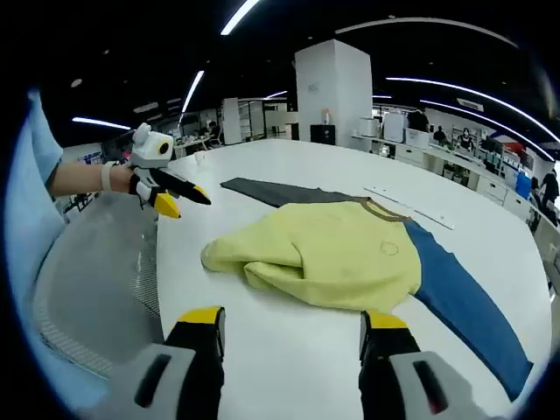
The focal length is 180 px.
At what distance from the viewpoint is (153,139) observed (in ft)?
0.744

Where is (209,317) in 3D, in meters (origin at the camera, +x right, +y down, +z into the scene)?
(-0.044, 0.051, 0.084)

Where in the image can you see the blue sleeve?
(464, 302)

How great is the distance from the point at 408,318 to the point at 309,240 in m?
0.194

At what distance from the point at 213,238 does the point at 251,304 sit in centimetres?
17.8

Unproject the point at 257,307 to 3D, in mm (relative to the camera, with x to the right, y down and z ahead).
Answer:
(-40, 105, 211)

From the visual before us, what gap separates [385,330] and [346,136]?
3002mm

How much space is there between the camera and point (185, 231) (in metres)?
0.366

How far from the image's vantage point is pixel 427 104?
3554 millimetres

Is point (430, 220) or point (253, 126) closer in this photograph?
point (430, 220)

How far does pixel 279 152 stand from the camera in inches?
41.10

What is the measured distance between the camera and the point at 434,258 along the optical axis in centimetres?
24.8

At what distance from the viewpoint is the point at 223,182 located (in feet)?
2.041

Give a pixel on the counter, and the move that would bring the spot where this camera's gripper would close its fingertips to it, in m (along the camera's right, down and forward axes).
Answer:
[262,324], offset (-0.043, 0.062, 0.063)

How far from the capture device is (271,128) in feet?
18.246

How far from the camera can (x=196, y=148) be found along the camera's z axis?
4.576m

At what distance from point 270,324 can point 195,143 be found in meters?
5.452

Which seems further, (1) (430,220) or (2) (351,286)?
(1) (430,220)

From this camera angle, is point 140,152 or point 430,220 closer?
point 140,152
